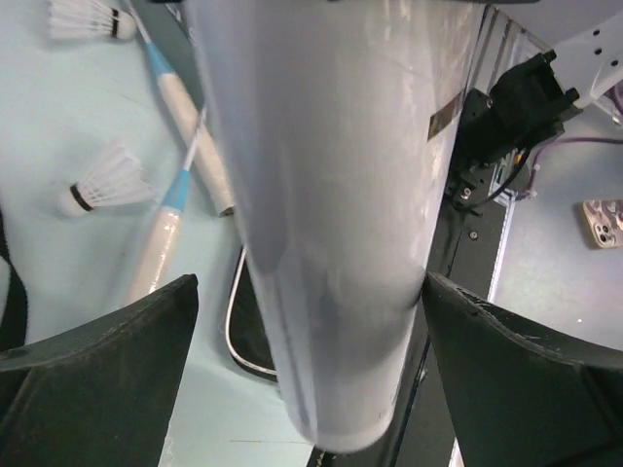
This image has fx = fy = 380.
<question>For the spot at (148, 205) and the spot at (504, 400), whose distance to the camera is larger? Tell me briefly.</question>
<answer>It would be the spot at (148, 205).</answer>
<question>Camera distance of the spot at (564, 267) (m)? Tell me briefly.</question>
<answer>Depth: 0.515 m.</answer>
<question>Next, the distance between the spot at (284, 209) and the spot at (148, 205). (in m) Tell me briefly.</question>
<answer>Somewhere around 0.305 m.</answer>
<question>Estimate the camera's range to the spot at (397, 219). (in m) Tell me briefly.</question>
<answer>The camera is 0.108 m from the spot at (397, 219).</answer>
<question>What depth does the camera see the spot at (284, 209) at (m)? Tell me briefly.</question>
<answer>Depth: 0.103 m.</answer>
<question>Order the spot at (313, 359) and the spot at (70, 241) by distance to the camera: which is closest? Tell me briefly.</question>
<answer>The spot at (313, 359) is closest.</answer>
<question>How far would I have to move to get from the spot at (397, 219) to the spot at (504, 400) in a straight line (m)? Tell me briefly.</question>
<answer>Close to 0.051 m.</answer>
<question>how far is the spot at (564, 267) from the spot at (70, 241) in real life
(in m) Tell me briefly.</question>
<answer>I'd say 0.587 m.</answer>
